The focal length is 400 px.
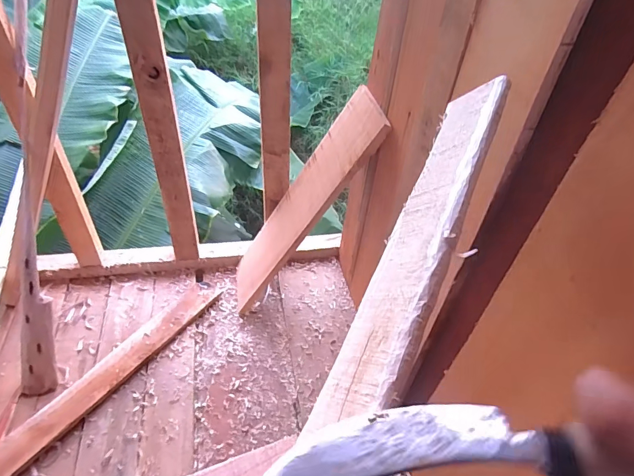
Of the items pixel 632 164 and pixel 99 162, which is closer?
pixel 632 164

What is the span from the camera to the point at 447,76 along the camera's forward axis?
43.5cm

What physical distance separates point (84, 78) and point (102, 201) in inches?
21.51

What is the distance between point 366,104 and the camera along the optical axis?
0.637 meters

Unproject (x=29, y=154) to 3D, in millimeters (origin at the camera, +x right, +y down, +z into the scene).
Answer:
(-443, -128, 607)

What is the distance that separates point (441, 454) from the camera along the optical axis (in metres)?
0.154

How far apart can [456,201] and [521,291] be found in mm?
186

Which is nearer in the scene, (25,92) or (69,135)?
(25,92)

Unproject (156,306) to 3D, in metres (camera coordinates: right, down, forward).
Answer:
(-0.338, 0.144, 0.837)

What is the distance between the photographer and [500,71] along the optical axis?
0.356m

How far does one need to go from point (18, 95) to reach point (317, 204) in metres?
0.485

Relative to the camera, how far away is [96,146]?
59.40 inches

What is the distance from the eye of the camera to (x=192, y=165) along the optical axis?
5.443 feet

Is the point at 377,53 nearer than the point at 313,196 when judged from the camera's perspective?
Yes

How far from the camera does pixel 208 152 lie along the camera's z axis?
1.720 metres

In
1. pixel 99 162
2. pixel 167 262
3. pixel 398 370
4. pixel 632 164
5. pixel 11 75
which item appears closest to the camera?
pixel 398 370

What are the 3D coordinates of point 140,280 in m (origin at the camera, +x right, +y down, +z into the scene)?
(-0.393, 0.095, 0.882)

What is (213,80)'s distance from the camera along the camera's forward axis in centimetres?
197.5

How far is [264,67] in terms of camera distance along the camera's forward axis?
2.180ft

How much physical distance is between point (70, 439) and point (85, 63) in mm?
1587

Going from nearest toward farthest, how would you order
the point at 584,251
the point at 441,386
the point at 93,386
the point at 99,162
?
the point at 584,251
the point at 441,386
the point at 93,386
the point at 99,162

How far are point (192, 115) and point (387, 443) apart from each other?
6.040ft

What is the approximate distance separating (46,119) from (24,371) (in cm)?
42.8
